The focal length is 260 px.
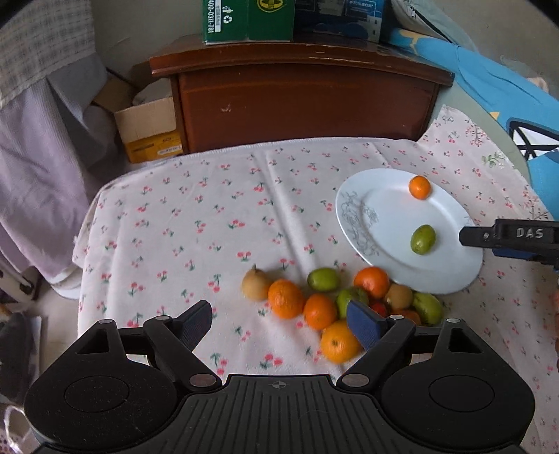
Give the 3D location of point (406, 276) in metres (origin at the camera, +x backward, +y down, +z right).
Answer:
(-0.239, 0.036, 0.126)

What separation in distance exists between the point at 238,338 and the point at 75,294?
613 millimetres

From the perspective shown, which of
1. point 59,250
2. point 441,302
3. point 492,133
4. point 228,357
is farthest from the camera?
point 59,250

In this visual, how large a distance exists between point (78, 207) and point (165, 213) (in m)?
0.286

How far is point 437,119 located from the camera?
15.36 inches

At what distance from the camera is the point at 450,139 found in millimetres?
376

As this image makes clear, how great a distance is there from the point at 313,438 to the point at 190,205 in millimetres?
307

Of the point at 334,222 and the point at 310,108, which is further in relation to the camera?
the point at 310,108

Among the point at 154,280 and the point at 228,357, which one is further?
the point at 154,280

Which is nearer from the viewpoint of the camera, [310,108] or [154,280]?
[154,280]

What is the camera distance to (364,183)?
33.3cm

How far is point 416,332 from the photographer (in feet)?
0.284

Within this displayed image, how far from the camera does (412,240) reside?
271 millimetres

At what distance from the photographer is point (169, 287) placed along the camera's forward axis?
23.5 centimetres

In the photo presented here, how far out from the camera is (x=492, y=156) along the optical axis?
300 millimetres

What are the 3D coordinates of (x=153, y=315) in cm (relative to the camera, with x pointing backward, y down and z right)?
(-21.5, 6.9, -11.8)

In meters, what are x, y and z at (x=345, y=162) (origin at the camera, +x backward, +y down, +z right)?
(-0.378, -0.120, 0.099)

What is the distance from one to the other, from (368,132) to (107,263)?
0.452m

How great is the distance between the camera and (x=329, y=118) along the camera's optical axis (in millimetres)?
386

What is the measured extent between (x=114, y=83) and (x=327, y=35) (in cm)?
51.2

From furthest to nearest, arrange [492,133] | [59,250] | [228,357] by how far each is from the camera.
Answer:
[59,250]
[492,133]
[228,357]

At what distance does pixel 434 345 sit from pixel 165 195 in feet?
1.096

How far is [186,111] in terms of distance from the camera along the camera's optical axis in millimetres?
324
